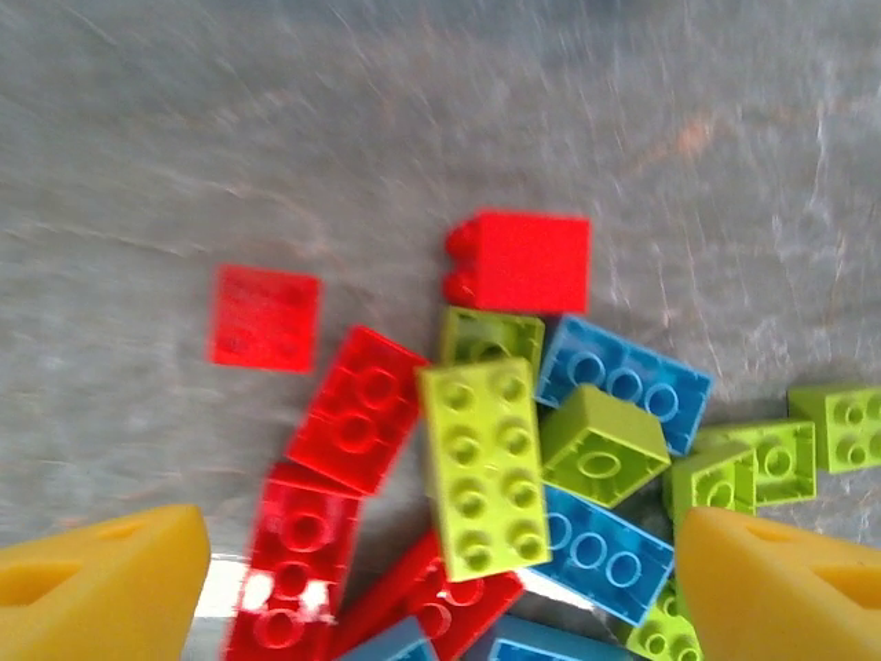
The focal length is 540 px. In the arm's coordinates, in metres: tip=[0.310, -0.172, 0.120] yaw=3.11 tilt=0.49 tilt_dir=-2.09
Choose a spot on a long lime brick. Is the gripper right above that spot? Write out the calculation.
Long lime brick: pixel (482, 466)
Where the gripper would land: (379, 434)
Offset right in the image ≈ 0.027 m
Offset up in the image ≈ -0.007 m
Image right, in the arm's axes = (cos(yaw), sin(yaw)) = (cos(3.11), sin(3.11)) = (-1.000, 0.032)
Image up, in the arm's axes = (-sin(yaw), cos(yaw)) = (-0.032, -1.000)
Move = offset right × image right + offset up × image up = 0.027 × (-1.000, 0.032) + (-0.007) × (-0.032, -1.000) = (-0.027, 0.008) m
New position = tip + move = (0.310, -0.172) + (-0.027, 0.008) = (0.283, -0.164) m
Length of the move = √((-0.027)² + 0.008²) = 0.028 m
Lined up (within 0.02 m)? 0.028 ≥ 0.02, so no
